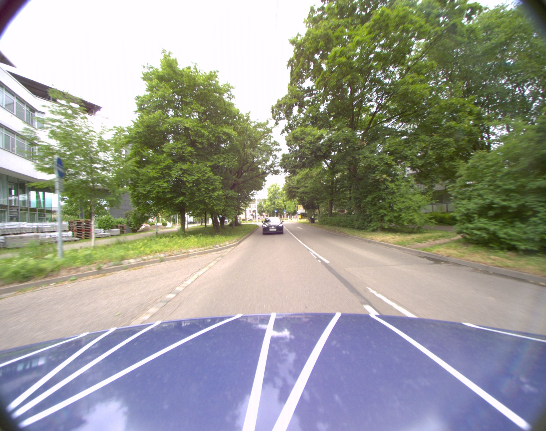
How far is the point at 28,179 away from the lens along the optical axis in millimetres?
19330

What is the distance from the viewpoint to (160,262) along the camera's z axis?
21.4 ft

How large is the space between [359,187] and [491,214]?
8.52 m

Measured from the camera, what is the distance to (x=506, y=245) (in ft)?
17.4

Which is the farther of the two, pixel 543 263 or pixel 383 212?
pixel 383 212

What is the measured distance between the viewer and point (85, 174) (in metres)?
7.03

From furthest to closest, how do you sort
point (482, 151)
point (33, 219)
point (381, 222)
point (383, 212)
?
point (33, 219) → point (482, 151) → point (381, 222) → point (383, 212)

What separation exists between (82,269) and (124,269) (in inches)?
35.1

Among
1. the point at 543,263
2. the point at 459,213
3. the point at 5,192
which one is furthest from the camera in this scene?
the point at 5,192

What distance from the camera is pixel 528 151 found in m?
4.62

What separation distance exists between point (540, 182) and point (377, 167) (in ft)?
17.9

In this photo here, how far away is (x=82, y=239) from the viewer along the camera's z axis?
16276 millimetres

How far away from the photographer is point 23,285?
416cm

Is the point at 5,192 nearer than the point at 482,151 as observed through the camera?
No

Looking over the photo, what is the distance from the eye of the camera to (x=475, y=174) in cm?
648

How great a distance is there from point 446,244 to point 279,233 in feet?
39.0

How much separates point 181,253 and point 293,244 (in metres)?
6.03

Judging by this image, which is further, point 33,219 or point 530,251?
point 33,219

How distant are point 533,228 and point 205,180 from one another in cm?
1254

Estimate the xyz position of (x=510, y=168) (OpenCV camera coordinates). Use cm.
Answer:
(724, -150, 588)

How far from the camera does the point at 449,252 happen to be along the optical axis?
6.72 m

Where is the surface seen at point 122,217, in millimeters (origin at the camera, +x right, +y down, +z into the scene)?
(-21777, -65, 27587)

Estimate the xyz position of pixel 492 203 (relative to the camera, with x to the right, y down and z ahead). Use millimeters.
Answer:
(6266, -396, 5497)
